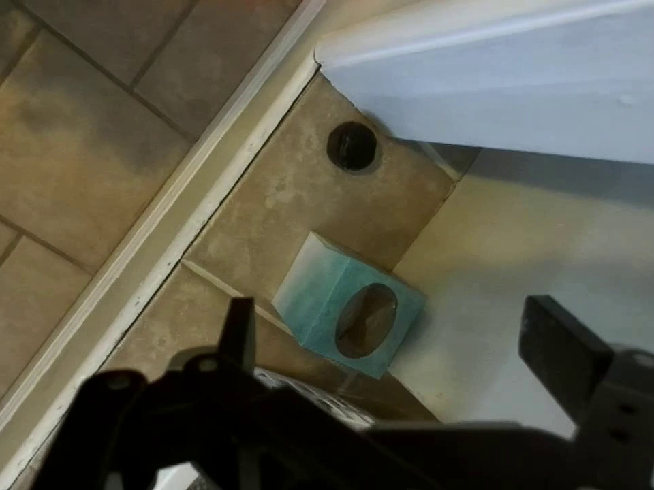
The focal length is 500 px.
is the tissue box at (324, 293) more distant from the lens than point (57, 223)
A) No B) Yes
A
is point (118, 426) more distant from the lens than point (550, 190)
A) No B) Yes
A
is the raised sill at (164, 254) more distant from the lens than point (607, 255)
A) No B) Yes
B
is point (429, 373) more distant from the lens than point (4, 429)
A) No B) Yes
A
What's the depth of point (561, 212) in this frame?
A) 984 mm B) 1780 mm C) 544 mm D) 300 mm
C
